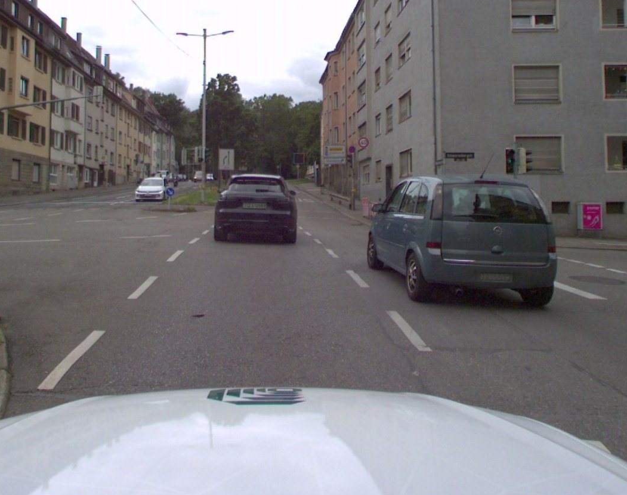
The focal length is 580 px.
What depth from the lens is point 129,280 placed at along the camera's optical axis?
7.99 meters

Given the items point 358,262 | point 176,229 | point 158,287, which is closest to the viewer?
point 158,287

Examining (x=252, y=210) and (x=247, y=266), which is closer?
(x=247, y=266)

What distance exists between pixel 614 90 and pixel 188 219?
17781 mm

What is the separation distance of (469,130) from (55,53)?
37539 mm

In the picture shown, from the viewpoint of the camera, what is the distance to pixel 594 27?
22491 mm

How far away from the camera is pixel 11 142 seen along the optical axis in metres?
38.7

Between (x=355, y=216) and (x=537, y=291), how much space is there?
2203 centimetres

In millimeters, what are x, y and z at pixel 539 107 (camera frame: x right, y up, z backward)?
(8413, 5312, -22601)

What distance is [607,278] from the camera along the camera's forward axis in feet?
33.5

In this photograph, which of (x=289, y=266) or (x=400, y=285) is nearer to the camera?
(x=400, y=285)

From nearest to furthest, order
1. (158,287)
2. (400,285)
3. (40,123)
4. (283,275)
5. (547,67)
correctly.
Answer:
(158,287)
(400,285)
(283,275)
(547,67)
(40,123)

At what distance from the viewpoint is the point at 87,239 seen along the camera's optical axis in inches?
506

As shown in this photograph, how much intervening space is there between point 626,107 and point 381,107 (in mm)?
13259

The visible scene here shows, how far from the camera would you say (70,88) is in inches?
1951

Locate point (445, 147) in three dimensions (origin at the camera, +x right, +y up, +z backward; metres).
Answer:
(4.88, 3.82, -22.51)

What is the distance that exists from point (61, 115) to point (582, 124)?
4240 centimetres

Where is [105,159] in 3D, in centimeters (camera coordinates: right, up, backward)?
(-2139, 878, -5617)

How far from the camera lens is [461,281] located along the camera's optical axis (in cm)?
681

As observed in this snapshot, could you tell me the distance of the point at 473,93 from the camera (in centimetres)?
2204

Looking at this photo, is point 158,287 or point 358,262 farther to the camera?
point 358,262

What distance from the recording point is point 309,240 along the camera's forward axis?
15.1m

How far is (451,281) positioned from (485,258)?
532mm
